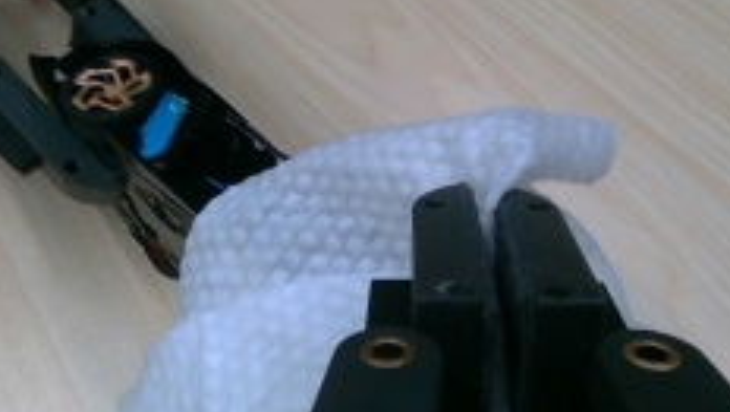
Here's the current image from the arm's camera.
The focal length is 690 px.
### Please report the distance between the lens and the spot at (140, 48). In meters, please.
0.160 m

### Can you tell how far the spot at (501, 281) is from the camera, in meters?
0.087 m

### Estimate how far from the lens the spot at (284, 127) is. In meters, please.
0.226 m

### So how far away from us is the spot at (700, 168) in this picture, in meters?
0.205 m

